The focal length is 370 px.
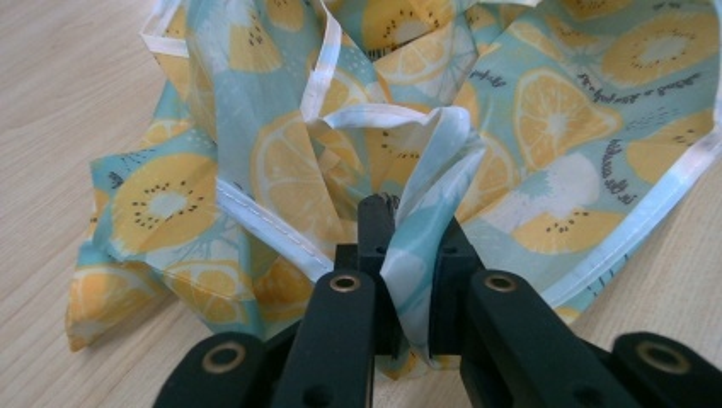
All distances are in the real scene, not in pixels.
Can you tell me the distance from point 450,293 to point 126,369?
0.451 feet

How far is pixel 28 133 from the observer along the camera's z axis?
218 millimetres

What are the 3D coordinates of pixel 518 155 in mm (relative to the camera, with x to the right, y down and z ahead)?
(64, -20, 150)

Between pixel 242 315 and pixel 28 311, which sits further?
pixel 28 311

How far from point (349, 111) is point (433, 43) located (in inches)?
3.41

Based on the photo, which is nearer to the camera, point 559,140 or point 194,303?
point 194,303

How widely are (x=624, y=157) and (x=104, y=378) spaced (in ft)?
0.72

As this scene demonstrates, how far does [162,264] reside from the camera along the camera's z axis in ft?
0.43

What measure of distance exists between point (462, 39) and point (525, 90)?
0.145 ft

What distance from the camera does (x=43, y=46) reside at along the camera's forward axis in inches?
10.21

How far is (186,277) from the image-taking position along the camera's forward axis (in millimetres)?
113

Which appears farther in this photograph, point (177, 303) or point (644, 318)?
point (177, 303)

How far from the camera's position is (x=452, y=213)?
8.7 centimetres

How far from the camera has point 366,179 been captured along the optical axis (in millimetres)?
124

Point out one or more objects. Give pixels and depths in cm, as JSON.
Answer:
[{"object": "table", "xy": [58, 102], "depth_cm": 22.8}, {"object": "cloth", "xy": [281, 160], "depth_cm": 9.7}]

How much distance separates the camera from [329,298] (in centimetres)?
6.8

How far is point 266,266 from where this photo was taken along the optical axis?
11.2 cm

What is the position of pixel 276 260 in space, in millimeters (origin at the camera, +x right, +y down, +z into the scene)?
(-26, 17, 112)
